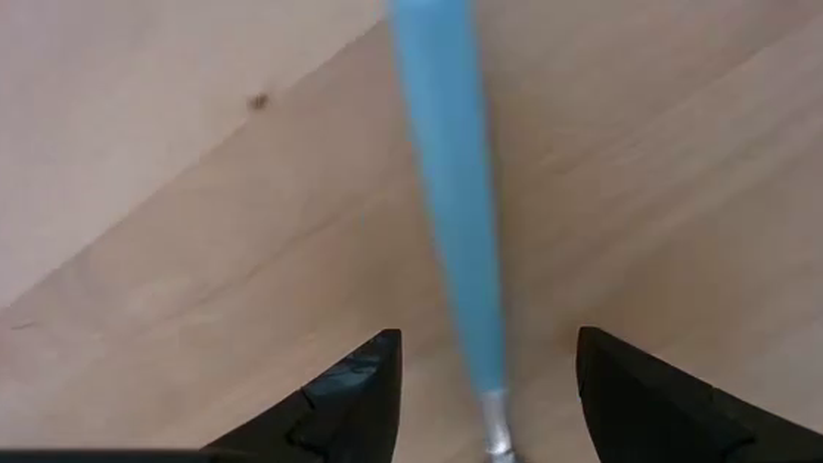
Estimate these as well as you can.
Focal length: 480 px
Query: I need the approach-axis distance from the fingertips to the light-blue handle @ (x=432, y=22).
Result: Still 0.7 centimeters.
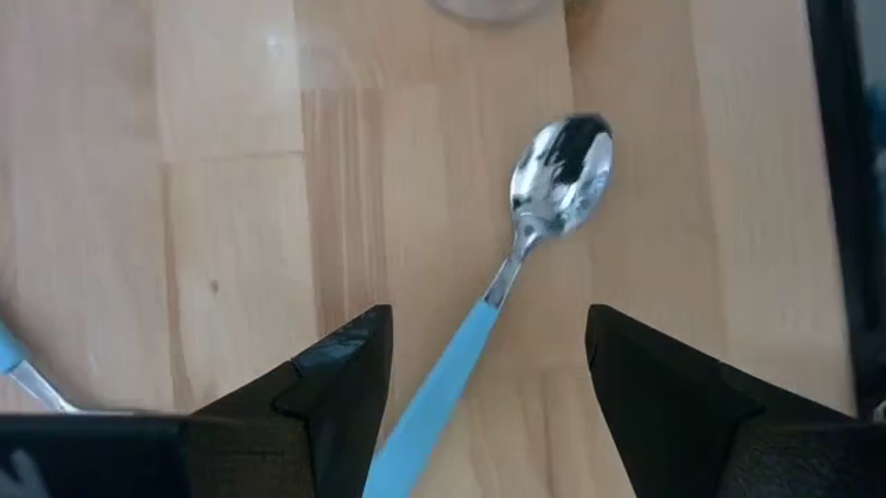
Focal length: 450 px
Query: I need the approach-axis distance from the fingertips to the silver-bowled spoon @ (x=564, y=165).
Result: Still 4.8 centimeters.
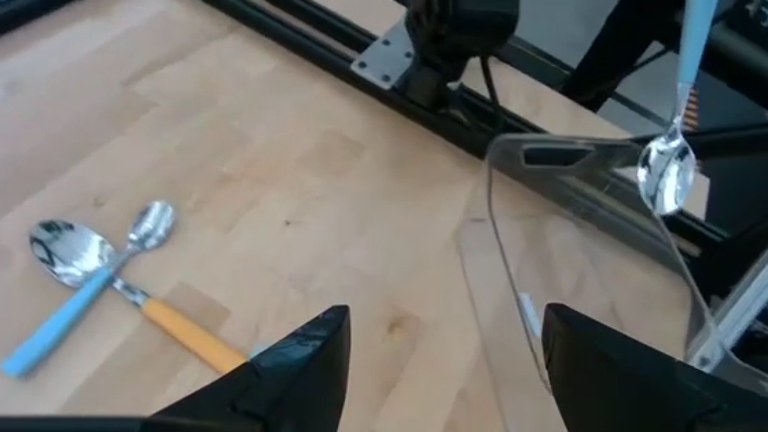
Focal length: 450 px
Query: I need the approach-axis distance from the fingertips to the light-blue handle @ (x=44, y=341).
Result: Still 16.2 centimeters.
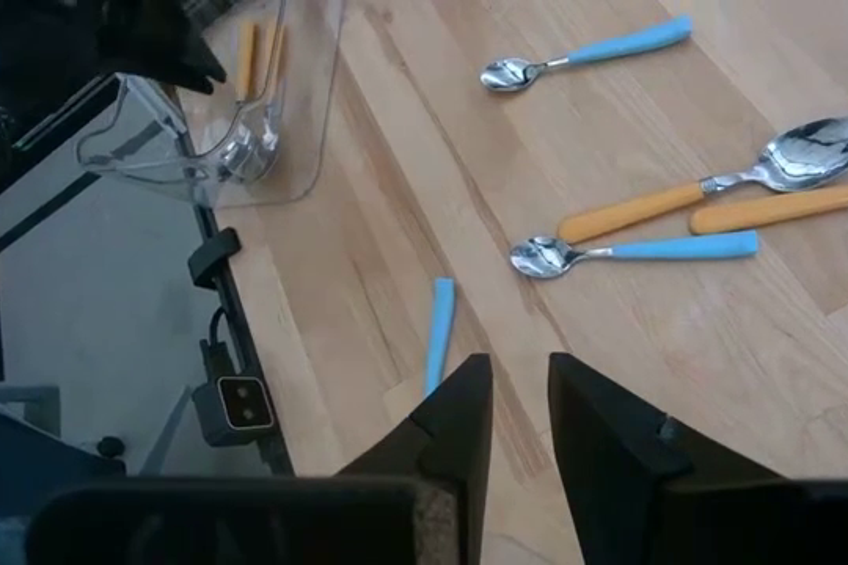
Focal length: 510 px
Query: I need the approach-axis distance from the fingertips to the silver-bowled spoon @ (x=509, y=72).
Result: Still 33.1 centimeters.
